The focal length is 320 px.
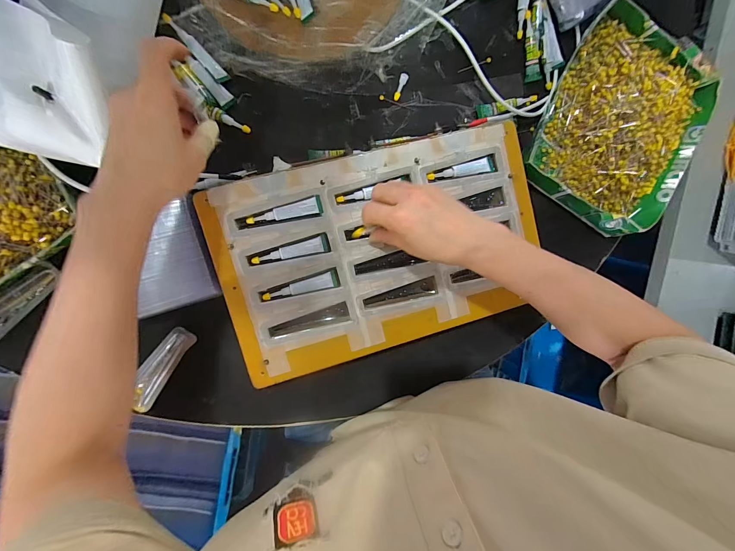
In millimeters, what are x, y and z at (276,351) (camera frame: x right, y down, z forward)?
(-103, 86, 365)

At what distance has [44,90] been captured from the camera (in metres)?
0.27

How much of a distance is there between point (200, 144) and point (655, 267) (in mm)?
654

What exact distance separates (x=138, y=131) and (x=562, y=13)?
53.1 centimetres

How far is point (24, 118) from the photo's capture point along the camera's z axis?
277 mm

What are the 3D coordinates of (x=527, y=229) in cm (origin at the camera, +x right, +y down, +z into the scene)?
(20.6, -5.8, 41.6)

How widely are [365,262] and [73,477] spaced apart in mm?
300

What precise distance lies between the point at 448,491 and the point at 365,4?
50.2 cm

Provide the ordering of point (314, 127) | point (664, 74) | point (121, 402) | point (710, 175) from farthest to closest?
1. point (710, 175)
2. point (664, 74)
3. point (314, 127)
4. point (121, 402)

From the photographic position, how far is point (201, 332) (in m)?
0.39

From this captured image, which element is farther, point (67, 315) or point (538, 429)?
point (538, 429)

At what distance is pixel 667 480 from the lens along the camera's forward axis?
18.0cm

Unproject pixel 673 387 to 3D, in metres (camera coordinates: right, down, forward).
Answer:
(0.220, 0.080, 0.232)

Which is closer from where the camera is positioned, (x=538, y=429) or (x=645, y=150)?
(x=538, y=429)

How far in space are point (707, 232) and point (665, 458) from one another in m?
0.52

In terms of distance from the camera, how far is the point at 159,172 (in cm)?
24.4

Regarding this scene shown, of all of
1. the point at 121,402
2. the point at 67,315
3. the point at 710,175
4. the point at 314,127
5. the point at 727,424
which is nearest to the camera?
the point at 727,424

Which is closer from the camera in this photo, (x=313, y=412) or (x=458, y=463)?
(x=458, y=463)

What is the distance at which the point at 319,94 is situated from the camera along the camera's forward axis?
0.39 m

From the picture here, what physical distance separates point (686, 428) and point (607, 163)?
37.0cm

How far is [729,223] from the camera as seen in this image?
0.49 metres

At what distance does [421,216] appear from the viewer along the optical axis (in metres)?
0.29

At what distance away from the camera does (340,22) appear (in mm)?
388
